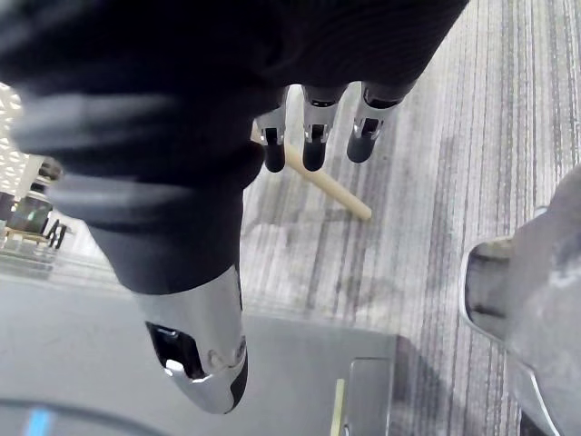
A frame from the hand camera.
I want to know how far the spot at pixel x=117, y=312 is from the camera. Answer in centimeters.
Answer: about 14.2cm
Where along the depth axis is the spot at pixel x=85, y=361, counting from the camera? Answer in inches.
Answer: about 5.0in
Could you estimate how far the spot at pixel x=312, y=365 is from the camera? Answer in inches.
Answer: about 9.2in
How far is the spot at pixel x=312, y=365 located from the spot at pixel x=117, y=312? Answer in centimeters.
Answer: about 16.3cm
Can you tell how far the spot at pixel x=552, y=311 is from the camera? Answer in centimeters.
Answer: about 10.5cm
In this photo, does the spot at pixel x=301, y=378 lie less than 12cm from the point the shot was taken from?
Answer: no
